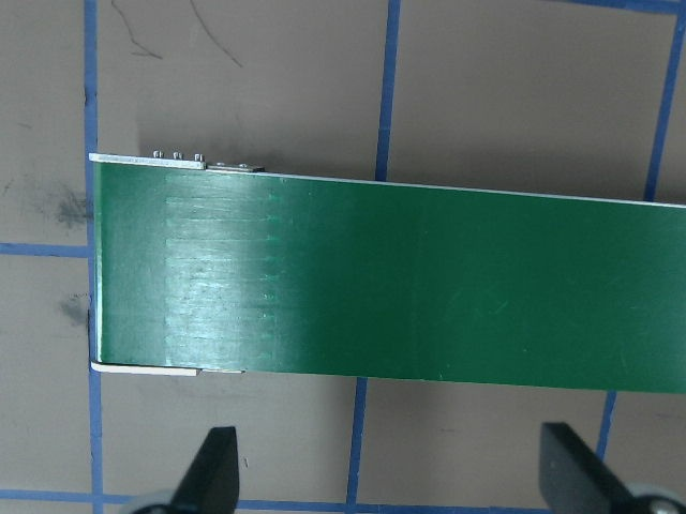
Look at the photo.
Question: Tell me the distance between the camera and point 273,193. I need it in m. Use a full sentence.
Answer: Relative to the camera, point 273,193 sits at a depth of 0.359 meters.

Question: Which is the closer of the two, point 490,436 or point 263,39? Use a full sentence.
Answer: Between point 490,436 and point 263,39, the lens is nearest to point 263,39.

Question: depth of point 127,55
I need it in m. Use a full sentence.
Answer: Measured from the camera, point 127,55 is 0.400 meters away.

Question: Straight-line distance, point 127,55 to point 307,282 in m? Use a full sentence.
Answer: The segment joining point 127,55 and point 307,282 has a length of 0.237 meters.

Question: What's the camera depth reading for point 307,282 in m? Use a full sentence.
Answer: Along the camera's viewing axis, point 307,282 is 0.371 meters out.

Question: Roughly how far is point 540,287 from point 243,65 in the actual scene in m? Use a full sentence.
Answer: The Euclidean distance from point 540,287 to point 243,65 measures 0.296 meters.

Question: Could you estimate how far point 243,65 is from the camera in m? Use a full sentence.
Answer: The depth at point 243,65 is 0.406 meters.

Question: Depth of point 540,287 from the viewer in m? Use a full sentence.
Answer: The estimated depth of point 540,287 from the camera is 0.382 meters.

